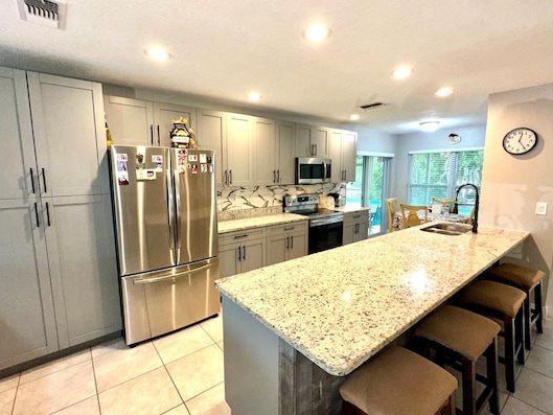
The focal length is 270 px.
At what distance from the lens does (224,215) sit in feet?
11.7

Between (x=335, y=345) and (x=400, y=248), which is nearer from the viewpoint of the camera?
(x=335, y=345)

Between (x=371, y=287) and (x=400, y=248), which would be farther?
(x=400, y=248)

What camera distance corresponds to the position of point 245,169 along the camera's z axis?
3.43 m

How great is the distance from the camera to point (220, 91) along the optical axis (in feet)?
9.21

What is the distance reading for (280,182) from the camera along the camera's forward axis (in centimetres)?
384

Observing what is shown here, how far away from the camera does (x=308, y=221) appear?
383 centimetres

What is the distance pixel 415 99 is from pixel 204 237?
9.27 feet

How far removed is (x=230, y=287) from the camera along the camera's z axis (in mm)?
1462

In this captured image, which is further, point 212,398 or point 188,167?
point 188,167

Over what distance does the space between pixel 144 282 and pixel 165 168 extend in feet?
3.33

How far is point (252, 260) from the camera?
10.8 feet

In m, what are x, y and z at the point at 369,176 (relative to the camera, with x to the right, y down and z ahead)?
(2.04, -0.69, 5.92)

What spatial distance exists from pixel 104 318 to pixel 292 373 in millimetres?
2023

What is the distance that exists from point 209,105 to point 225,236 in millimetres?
1638

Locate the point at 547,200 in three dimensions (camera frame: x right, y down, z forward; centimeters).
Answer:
(260, -7, 259)

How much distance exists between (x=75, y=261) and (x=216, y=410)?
5.19 ft

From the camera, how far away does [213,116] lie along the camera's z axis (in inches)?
122

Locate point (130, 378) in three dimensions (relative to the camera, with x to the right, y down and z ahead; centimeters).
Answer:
(-110, 129, 205)

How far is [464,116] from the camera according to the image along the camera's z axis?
4051 mm

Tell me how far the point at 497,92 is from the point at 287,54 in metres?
2.36

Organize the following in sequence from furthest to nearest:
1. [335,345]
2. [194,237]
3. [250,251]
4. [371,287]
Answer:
[250,251]
[194,237]
[371,287]
[335,345]

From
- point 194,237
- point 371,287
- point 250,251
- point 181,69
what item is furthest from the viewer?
point 250,251
